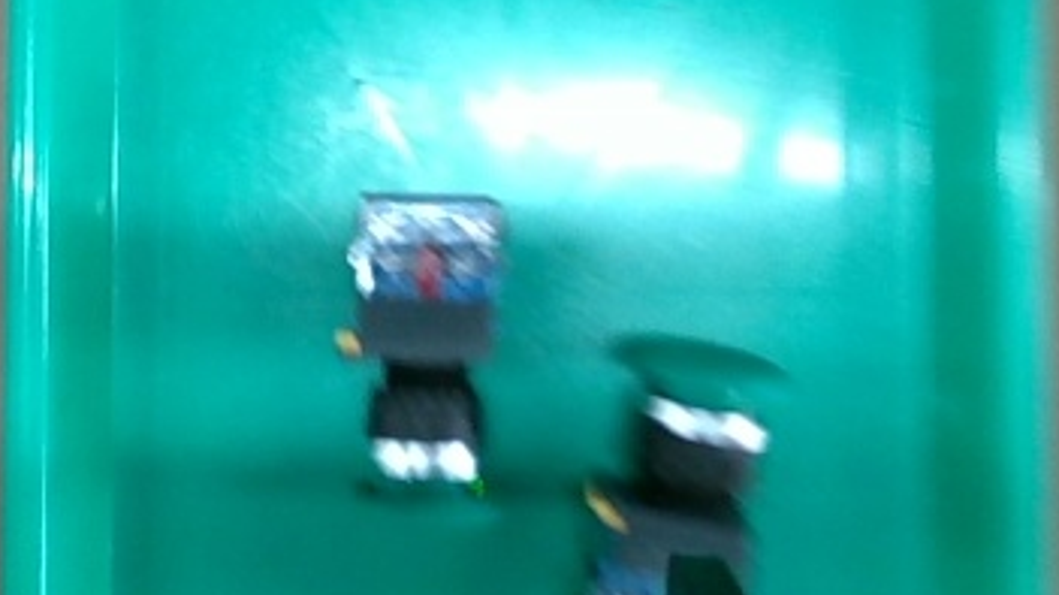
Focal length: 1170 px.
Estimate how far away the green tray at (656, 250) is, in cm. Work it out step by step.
Actual span ≈ 25.1 cm
Edges: (9, 264), (1041, 242)
Span in the image = sqrt((1041 - 9)^2 + (264 - 242)^2) = 1032 px
Distance = focal length * actual span / span in the image = 1170 * 25.1 / 1032 = 28.5 cm
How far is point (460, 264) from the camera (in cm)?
28.0
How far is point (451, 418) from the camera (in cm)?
28.3
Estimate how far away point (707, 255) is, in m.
0.305
